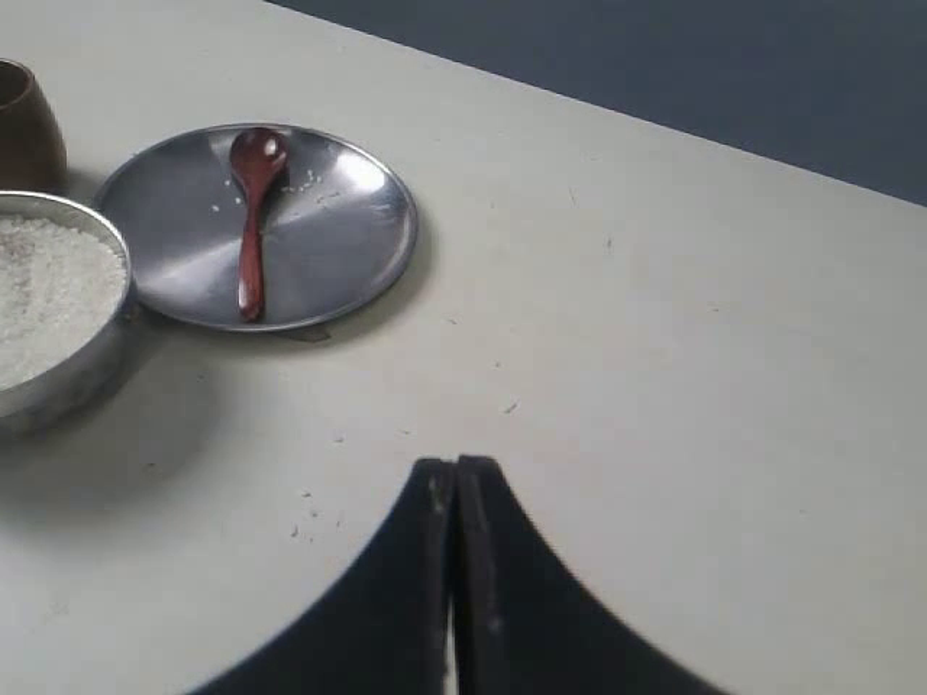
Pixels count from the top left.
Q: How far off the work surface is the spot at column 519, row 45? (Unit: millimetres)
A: 26 millimetres.
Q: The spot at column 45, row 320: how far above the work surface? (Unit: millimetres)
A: 46 millimetres.
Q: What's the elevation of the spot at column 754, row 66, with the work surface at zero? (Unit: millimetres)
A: 66 millimetres.
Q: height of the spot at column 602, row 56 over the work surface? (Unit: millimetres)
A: 39 millimetres.
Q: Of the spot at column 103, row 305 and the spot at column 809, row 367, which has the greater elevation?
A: The spot at column 103, row 305.
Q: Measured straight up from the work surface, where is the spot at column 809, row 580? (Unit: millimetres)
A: 0 millimetres.
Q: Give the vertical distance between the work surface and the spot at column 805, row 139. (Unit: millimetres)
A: 20 millimetres.
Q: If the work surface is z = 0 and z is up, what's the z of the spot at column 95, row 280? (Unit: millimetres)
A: 52 millimetres.
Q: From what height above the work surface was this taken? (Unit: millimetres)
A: 323 millimetres.
